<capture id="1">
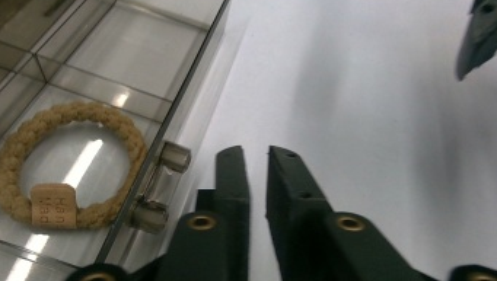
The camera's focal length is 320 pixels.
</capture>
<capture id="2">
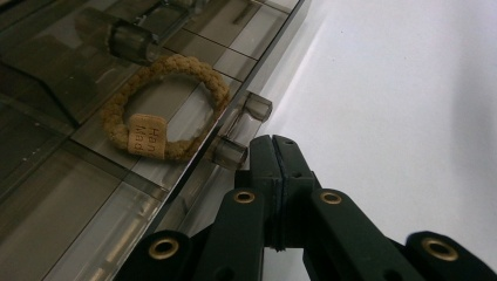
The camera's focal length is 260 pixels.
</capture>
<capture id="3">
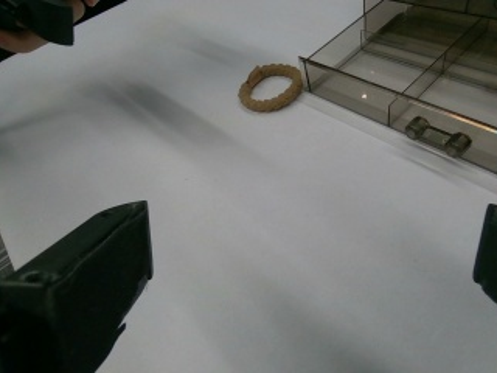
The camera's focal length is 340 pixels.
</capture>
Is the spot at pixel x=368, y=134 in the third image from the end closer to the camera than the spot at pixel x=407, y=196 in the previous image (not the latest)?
No
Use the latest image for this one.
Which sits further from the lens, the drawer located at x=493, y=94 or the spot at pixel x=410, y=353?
The drawer located at x=493, y=94
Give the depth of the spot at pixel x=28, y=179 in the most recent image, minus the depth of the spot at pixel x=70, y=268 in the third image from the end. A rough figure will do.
189 millimetres
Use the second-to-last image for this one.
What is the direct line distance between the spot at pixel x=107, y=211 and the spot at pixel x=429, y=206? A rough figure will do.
Approx. 137 millimetres
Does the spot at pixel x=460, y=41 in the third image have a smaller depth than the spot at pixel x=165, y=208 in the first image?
No
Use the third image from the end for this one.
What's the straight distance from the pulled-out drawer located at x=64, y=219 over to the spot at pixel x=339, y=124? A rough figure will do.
Approx. 135 millimetres
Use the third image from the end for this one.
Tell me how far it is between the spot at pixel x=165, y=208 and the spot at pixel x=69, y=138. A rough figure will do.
Approx. 58 millimetres
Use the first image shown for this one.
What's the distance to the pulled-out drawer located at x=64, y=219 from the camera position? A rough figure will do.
Approx. 106 millimetres
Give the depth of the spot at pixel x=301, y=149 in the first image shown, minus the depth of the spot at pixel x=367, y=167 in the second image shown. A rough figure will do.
36 millimetres
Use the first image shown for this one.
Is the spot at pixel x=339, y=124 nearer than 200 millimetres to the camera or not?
Yes
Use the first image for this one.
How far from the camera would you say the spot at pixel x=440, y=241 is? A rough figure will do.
Approx. 146 millimetres
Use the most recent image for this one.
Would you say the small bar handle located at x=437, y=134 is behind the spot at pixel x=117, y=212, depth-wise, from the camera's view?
Yes
